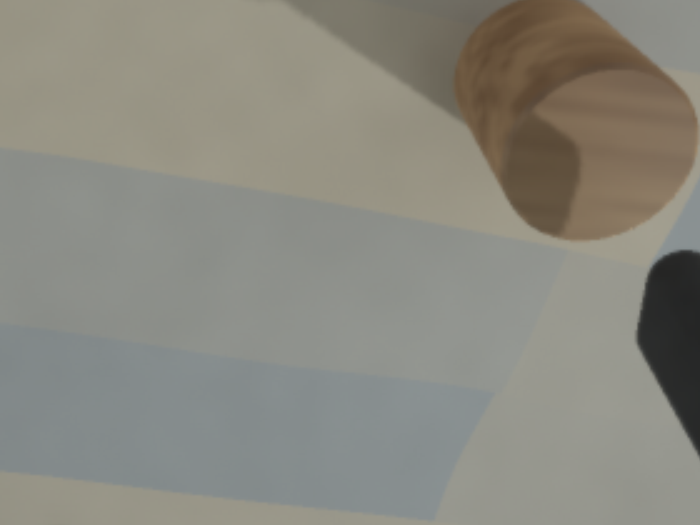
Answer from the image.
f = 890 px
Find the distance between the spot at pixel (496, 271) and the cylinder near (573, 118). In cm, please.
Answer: 5.2 centimeters
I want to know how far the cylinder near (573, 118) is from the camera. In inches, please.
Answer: 4.4 inches
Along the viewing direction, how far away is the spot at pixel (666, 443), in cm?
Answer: 18.8 centimeters
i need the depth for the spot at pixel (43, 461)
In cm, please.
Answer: 17.1 centimeters
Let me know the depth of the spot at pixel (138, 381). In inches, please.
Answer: 6.4 inches
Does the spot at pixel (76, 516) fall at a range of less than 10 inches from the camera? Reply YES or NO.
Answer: YES
